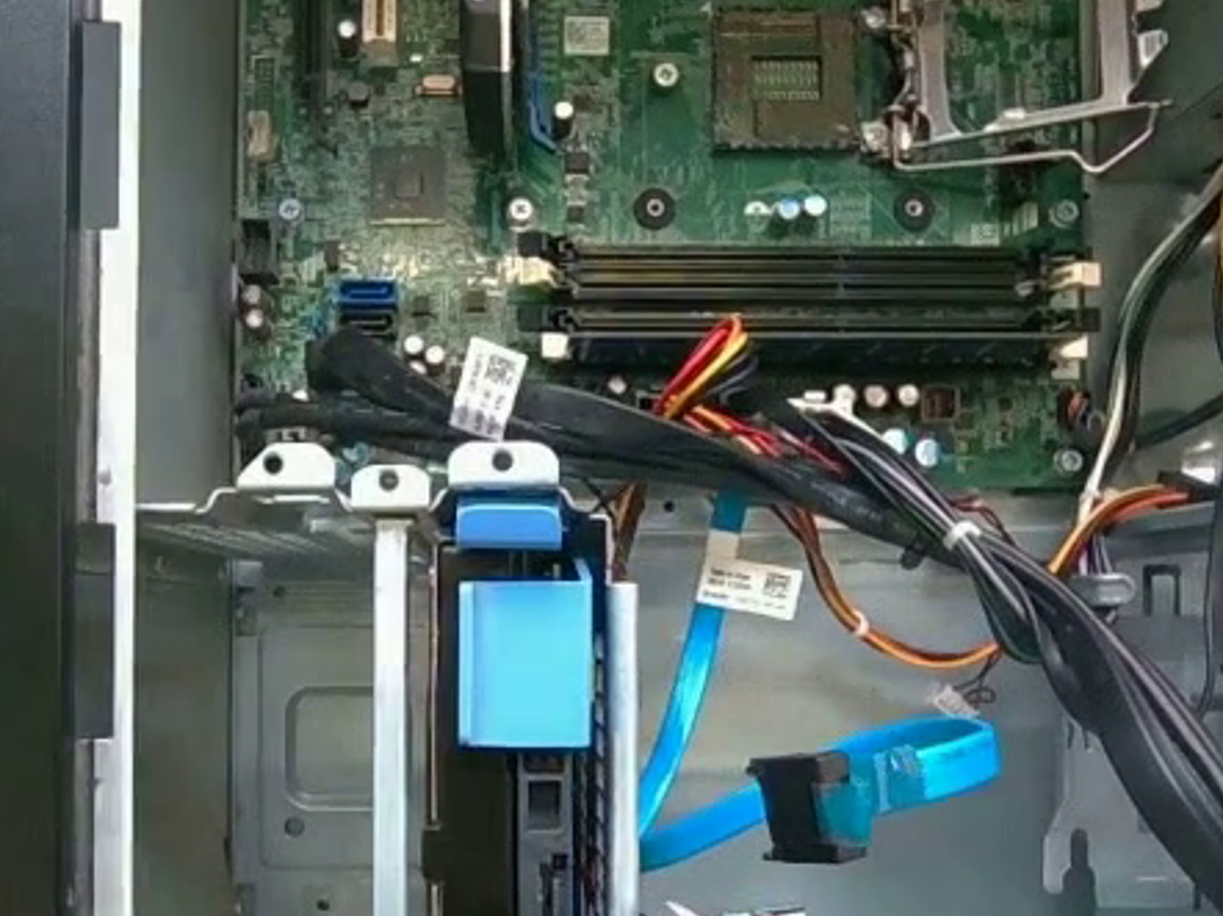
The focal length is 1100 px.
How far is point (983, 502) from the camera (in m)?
0.32
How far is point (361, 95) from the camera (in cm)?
31.2
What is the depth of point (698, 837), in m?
0.23
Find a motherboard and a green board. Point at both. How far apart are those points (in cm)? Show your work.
Motherboard: at (571, 139), depth ≈ 31.7 cm
Green board: at (632, 15), depth ≈ 31.8 cm
Offset in the image plane ≈ 4.1 cm
Depth offset = 31.8 - 31.7 = 0.1 cm
Distance = √(offset in the image plane² + depth offset²) = √(4.1² + 0.1²) = 4.1 cm
